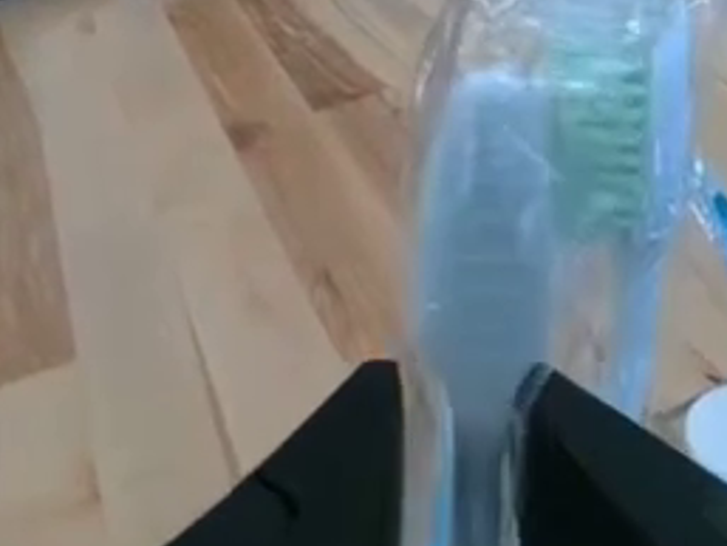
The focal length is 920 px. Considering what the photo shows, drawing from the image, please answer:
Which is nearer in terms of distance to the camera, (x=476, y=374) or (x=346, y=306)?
(x=476, y=374)

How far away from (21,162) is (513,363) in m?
0.410

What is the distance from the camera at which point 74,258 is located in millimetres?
389

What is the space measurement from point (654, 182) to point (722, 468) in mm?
34

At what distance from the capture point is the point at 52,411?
1.054 ft

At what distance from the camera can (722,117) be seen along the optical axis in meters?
0.389

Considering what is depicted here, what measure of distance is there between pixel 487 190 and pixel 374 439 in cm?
2.8

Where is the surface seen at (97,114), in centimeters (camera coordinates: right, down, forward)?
(-14.0, -8.4, 48.4)

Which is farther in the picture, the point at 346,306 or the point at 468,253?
the point at 346,306

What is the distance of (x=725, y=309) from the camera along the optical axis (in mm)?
307

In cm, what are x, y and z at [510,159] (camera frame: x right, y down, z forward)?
(1.5, -1.1, 9.3)

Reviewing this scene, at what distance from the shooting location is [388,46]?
49.2cm

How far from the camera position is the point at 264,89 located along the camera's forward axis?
47.7 centimetres

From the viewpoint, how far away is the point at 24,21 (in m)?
0.601

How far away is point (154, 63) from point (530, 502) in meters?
0.471

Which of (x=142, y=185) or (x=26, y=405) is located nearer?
(x=26, y=405)

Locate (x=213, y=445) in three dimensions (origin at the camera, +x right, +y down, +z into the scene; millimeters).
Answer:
(-48, 55, 298)

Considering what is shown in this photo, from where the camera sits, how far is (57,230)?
16.05 inches

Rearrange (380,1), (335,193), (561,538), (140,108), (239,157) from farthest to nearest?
(380,1), (140,108), (239,157), (335,193), (561,538)

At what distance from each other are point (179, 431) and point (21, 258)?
5.42 inches

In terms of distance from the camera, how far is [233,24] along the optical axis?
0.546m

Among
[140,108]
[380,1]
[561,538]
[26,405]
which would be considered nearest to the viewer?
[561,538]

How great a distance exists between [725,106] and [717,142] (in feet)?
0.098
